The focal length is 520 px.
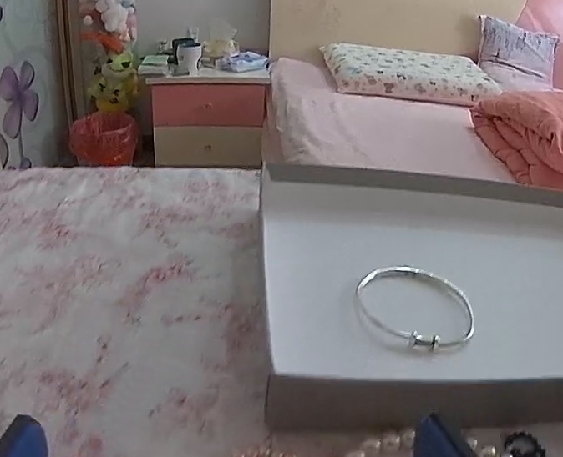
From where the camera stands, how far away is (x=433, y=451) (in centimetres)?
9.4

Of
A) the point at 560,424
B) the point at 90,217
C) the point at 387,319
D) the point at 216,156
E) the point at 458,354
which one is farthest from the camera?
the point at 216,156

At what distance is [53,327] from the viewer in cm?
25.1

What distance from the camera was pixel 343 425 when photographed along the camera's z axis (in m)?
0.206

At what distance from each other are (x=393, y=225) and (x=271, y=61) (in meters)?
1.873

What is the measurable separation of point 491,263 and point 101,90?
6.434 ft

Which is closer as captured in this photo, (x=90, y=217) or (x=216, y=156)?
(x=90, y=217)

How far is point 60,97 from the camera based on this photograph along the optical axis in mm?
2053

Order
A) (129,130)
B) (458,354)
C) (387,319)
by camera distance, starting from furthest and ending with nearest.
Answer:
(129,130)
(387,319)
(458,354)

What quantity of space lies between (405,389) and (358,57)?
72.84 inches

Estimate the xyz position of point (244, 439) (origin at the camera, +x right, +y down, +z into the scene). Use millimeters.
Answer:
(-15, 88, 203)

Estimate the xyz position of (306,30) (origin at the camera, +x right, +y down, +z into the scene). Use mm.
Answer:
(116, -845, 2073)

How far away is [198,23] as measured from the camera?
2.096 m

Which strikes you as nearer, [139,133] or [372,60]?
[372,60]

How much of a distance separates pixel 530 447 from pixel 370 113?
58.06 inches

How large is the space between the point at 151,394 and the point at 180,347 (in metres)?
0.034

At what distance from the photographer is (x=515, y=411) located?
208mm

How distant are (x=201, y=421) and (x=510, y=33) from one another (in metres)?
2.298

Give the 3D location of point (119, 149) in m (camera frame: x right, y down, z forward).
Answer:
(-0.605, -0.309, 1.868)

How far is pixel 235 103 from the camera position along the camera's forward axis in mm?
1923

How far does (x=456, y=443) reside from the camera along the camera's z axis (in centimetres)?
8.9

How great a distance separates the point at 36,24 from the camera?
170.8 cm

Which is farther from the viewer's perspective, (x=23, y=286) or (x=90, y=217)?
(x=90, y=217)
